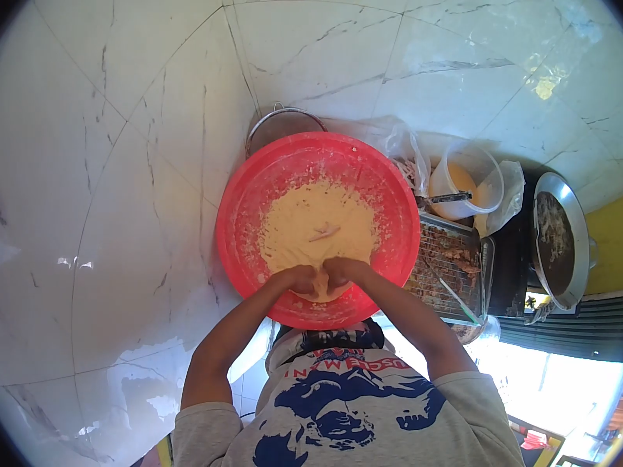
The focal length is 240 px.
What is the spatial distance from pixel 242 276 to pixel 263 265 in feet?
0.39

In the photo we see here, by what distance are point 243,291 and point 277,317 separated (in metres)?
0.09

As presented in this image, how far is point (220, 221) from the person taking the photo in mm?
501

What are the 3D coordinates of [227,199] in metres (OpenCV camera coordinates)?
(-0.186, -0.075, 0.506)

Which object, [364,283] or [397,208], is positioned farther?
[397,208]

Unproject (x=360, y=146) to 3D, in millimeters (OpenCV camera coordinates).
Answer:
(116, -205, 531)

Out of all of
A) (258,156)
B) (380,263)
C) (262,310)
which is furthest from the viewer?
(380,263)

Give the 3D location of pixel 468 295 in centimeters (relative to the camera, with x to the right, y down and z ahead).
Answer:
(48.0, 19.2, 60.0)

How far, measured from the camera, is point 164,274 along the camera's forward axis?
33.3 centimetres

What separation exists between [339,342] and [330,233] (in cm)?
29.8

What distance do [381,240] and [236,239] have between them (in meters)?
0.37

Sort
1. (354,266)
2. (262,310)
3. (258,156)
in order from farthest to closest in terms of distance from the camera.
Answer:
1. (258,156)
2. (354,266)
3. (262,310)

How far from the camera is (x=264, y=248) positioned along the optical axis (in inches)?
25.07

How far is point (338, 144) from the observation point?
54.9cm

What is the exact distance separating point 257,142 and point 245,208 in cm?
18.6

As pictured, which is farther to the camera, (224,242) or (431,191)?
(431,191)

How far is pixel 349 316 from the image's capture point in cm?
46.3

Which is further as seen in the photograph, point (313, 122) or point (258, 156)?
point (313, 122)

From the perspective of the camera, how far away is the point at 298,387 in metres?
0.29

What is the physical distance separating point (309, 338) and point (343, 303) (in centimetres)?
14.0

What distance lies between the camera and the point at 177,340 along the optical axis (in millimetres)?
369

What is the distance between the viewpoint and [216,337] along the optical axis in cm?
33.3

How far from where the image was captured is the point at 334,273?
19.66 inches
